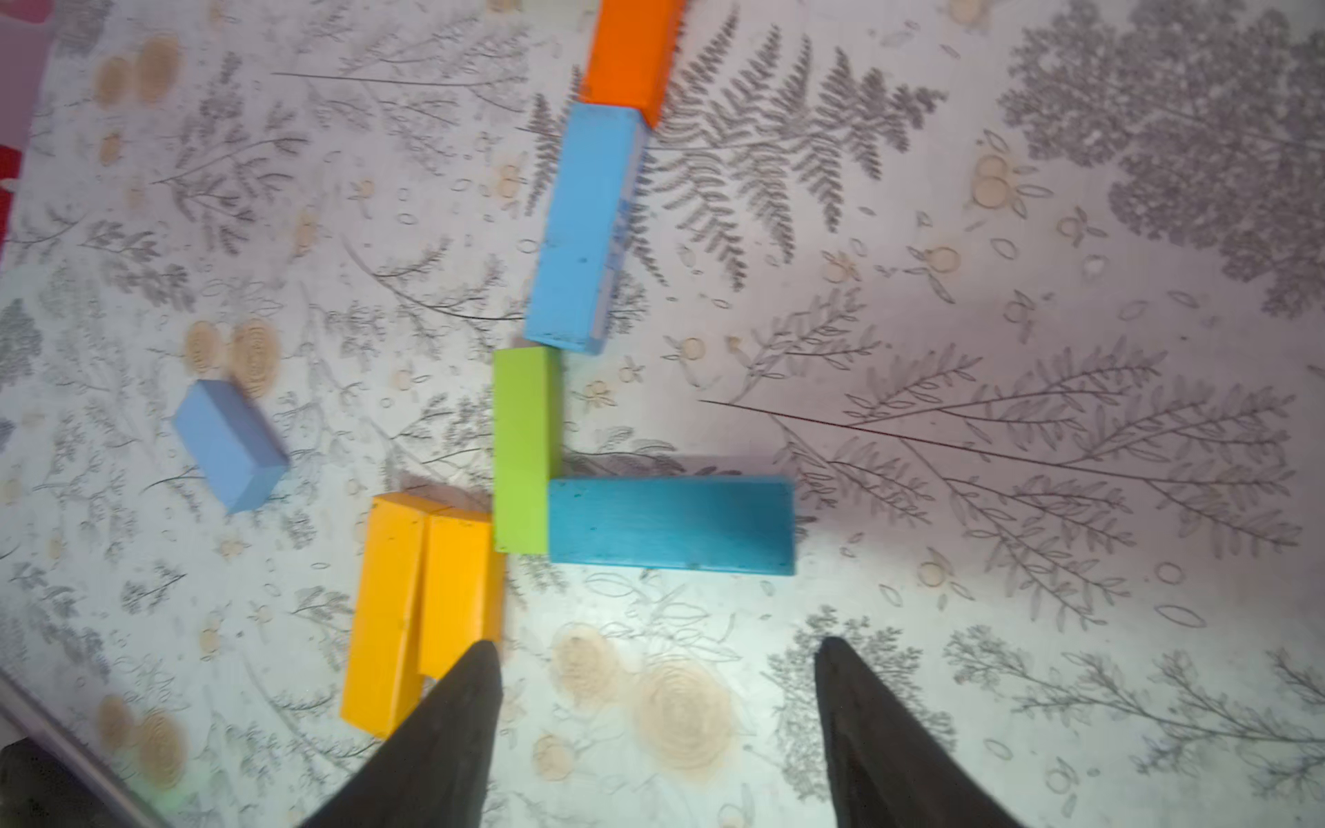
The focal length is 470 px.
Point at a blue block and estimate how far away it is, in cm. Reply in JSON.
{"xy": [720, 524], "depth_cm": 15.8}
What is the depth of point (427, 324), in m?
0.212
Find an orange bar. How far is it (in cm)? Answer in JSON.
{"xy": [632, 70], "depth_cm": 17.3}
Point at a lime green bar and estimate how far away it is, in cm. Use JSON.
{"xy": [526, 369], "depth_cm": 18.2}
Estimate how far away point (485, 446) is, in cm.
20.1
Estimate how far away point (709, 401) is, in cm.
17.6
